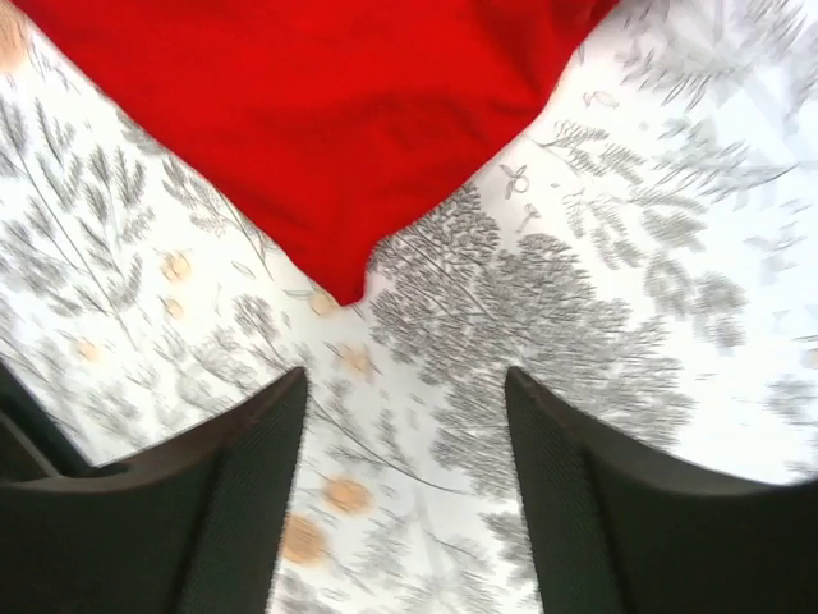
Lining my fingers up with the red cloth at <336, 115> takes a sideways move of 1.0 inches left.
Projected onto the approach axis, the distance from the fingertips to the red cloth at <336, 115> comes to 3.5 inches.
